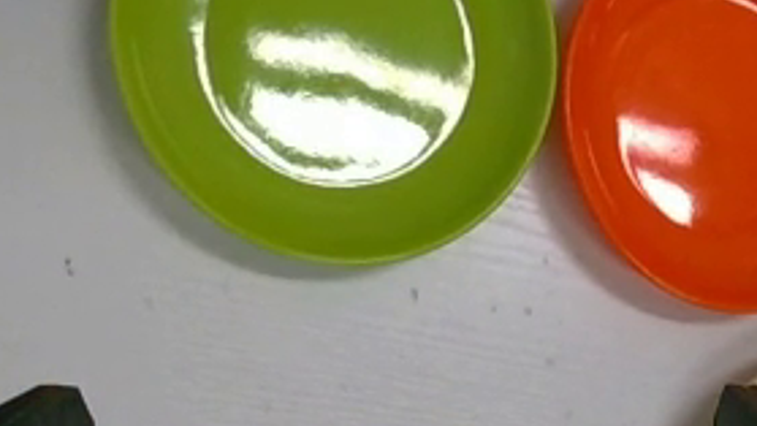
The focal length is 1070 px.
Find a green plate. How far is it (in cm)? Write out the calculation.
Position in the image: (337, 39)
Edge pixels: (112, 36), (554, 36)
Size in pixels = 554 - 112 = 442 px
Actual size: about 15.0 cm
Depth = focal length * actual size / size in pixels = 1070 * 15.0 / 442 = 36.3 cm
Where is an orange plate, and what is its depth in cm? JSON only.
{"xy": [731, 88], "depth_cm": 41.3}
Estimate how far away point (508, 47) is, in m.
0.37
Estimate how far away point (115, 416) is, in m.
0.33
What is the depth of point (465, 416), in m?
0.37
